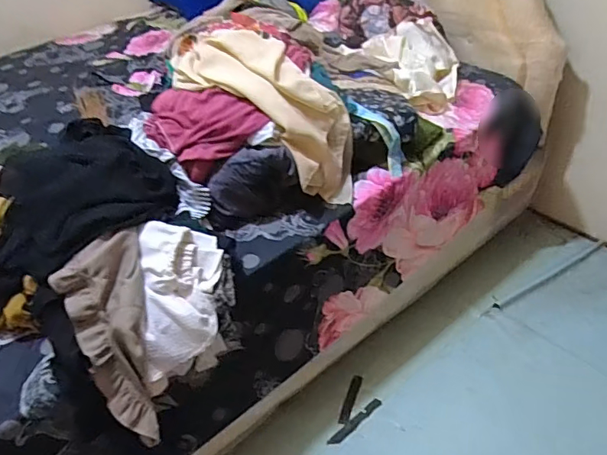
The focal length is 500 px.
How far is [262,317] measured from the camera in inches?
41.77

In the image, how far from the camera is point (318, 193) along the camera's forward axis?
1.105 metres

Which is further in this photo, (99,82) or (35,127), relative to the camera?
(99,82)

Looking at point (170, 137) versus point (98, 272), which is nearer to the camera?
point (98, 272)

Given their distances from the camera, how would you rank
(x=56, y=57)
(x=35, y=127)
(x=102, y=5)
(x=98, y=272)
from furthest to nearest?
1. (x=102, y=5)
2. (x=56, y=57)
3. (x=35, y=127)
4. (x=98, y=272)

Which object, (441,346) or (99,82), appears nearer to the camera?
(441,346)

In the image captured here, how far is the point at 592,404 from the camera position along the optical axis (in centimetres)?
128.9

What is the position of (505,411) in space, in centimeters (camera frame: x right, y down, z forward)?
(52.6, 47.8, 131.2)

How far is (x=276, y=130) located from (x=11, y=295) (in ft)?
1.859

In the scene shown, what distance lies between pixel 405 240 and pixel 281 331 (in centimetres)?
40.2

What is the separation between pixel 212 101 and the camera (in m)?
1.049

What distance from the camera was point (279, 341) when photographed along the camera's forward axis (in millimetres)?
1120

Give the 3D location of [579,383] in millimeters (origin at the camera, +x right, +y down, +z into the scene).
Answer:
(728, 412, 1330)

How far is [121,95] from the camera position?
153.7 centimetres

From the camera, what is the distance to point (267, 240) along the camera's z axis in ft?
3.439

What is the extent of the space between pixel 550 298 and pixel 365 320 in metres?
0.648

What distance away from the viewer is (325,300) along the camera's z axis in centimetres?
117.8

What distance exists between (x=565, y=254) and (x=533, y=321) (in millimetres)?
340

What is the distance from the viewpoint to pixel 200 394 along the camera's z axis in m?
1.038

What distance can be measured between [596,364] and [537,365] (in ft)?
0.491

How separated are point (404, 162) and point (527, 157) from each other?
0.486 meters

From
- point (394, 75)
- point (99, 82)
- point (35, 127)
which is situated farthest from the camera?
point (99, 82)

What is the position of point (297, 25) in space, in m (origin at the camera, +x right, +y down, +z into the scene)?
(-0.017, -0.522, 1.302)
